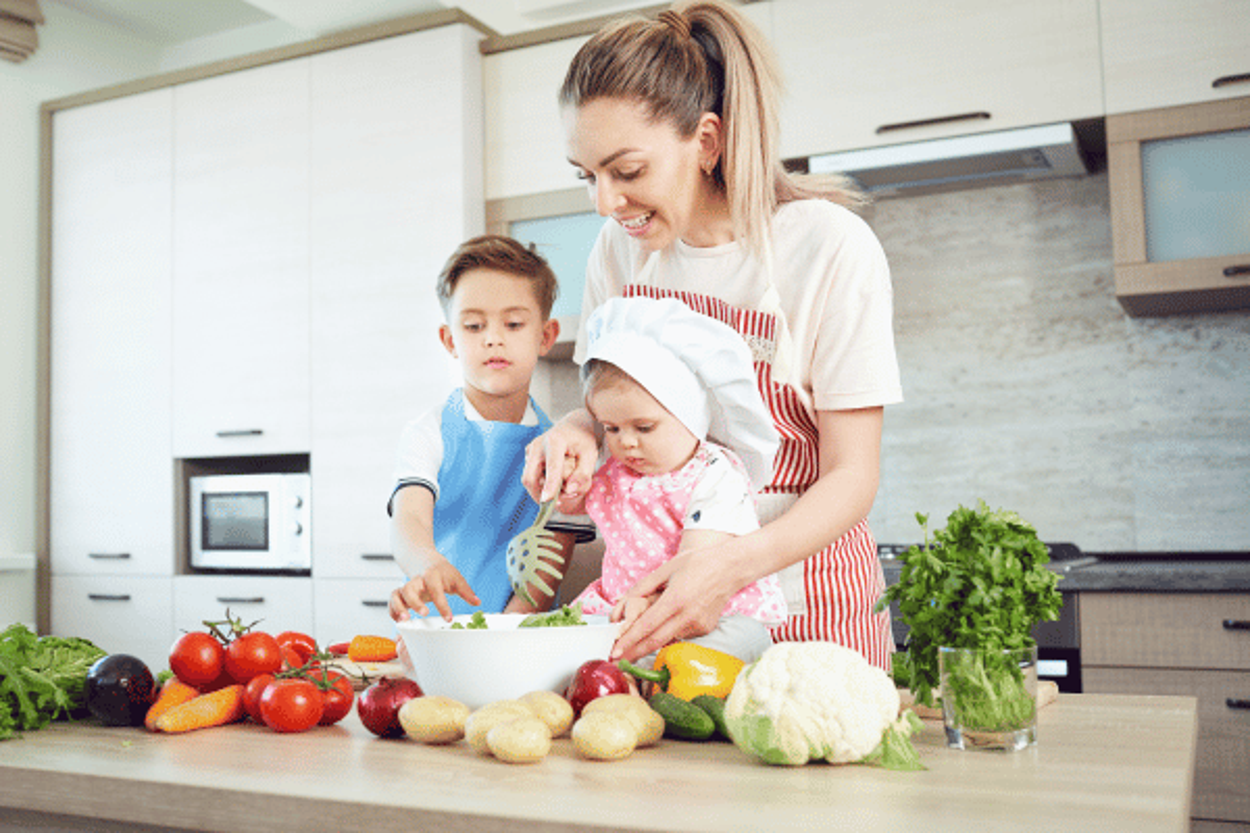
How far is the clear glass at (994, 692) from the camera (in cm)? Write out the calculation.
Edges: (988, 650), (988, 749)
Actual size ≈ 6.9 cm
Size in the image = 749 - 650 = 99 px
Focal length ≈ 1140 px
Distance from the camera = focal length * actual size / size in the image = 1140 * 6.9 / 99 = 79.5 cm
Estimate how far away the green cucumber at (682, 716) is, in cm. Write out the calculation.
Edges: (648, 703), (715, 730)
Actual size ≈ 5.4 cm
Size in the image = sqrt((715 - 648)^2 + (730 - 703)^2) = 72 px
Distance from the camera = focal length * actual size / size in the image = 1140 * 5.4 / 72 = 85.5 cm
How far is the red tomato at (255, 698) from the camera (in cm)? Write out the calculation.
Edges: (268, 674), (254, 722)
Actual size ≈ 4.3 cm
Size in the image = sqrt((268 - 254)^2 + (722 - 674)^2) = 50 px
Distance from the camera = focal length * actual size / size in the image = 1140 * 4.3 / 50 = 98.0 cm
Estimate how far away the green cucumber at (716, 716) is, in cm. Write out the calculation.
Edges: (697, 696), (730, 740)
Actual size ≈ 4.2 cm
Size in the image = sqrt((730 - 697)^2 + (740 - 696)^2) = 55 px
Distance from the camera = focal length * actual size / size in the image = 1140 * 4.2 / 55 = 87.1 cm
